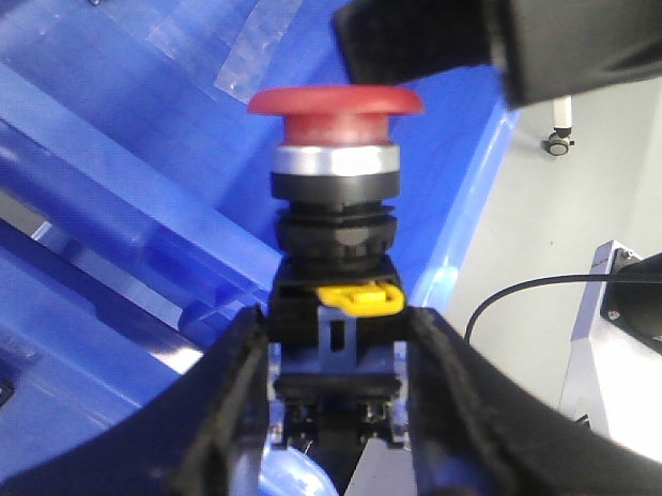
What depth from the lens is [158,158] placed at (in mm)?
338

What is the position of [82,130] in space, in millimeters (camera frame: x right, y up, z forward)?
(-81, 38, 172)

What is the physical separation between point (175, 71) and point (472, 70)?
200mm

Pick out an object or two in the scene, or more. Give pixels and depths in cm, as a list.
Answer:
- red button (336, 110): 9.8 cm

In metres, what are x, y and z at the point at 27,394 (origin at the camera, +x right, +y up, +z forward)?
(-0.152, -0.073, 0.270)

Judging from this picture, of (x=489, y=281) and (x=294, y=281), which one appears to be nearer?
(x=294, y=281)

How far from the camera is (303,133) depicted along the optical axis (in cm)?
10.3

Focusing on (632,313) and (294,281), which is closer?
(294,281)

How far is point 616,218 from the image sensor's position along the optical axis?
118.9cm

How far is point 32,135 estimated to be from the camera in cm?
16.5

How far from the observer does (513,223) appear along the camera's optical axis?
1.092 meters

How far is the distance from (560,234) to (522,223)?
0.323 ft

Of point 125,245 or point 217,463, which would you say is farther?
point 125,245

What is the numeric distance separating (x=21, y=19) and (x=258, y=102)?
30.7 cm

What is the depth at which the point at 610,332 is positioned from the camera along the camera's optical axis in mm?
442

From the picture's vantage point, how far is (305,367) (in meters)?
0.111

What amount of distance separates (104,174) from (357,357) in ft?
0.359

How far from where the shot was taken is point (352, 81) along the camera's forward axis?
0.672ft
